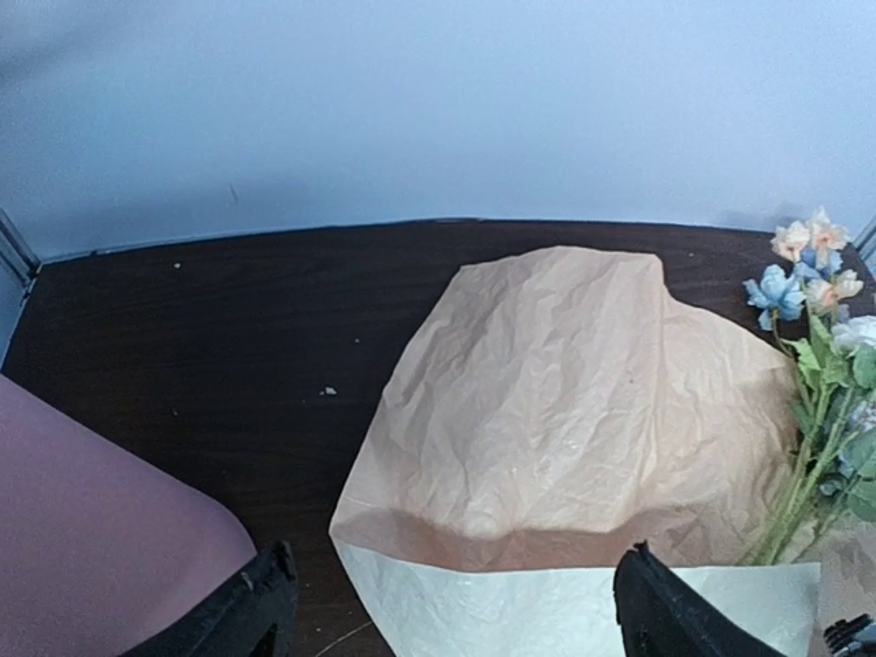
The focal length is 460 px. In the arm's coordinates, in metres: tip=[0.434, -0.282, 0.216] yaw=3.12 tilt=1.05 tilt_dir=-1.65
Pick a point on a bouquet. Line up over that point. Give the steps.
Bouquet: at (828, 486)
Going straight down, the gripper lands at: (426, 608)
Gap right in the image ≈ 0.333 m
Gap up in the image ≈ 0.055 m
Image right, in the arm's axes = (cos(yaw), sin(yaw)) = (cos(3.12), sin(3.12)) = (-1.000, 0.022)
Image up, in the arm's axes = (-sin(yaw), cos(yaw)) = (-0.022, -1.000)
Move = gap right × image right + gap up × image up = 0.333 × (-1.000, 0.022) + 0.055 × (-0.022, -1.000) = (-0.334, -0.048) m
New position = tip + move = (0.434, -0.282) + (-0.334, -0.048) = (0.100, -0.330) m
Distance to move = √((-0.334)² + (-0.048)²) = 0.337 m
Lined up before moving (within 0.02 m)? 0.337 ≥ 0.02, so no
